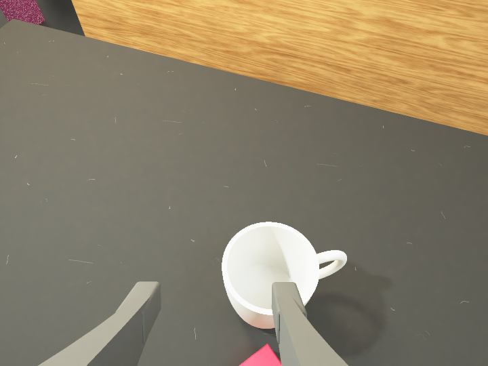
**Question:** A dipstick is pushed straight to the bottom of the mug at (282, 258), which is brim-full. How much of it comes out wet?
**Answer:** Approximately 3.2 inches

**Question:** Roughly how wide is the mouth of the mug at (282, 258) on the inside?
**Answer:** Approximately 3.2 inches

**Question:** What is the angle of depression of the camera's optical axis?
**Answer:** Approximately 55°

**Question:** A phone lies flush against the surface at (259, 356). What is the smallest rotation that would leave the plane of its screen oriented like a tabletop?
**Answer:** Approximately 1°

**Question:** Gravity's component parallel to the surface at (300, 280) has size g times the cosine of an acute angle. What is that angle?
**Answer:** Approximately 7°

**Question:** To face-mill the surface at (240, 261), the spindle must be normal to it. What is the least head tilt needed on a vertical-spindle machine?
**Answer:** Approximately 83°

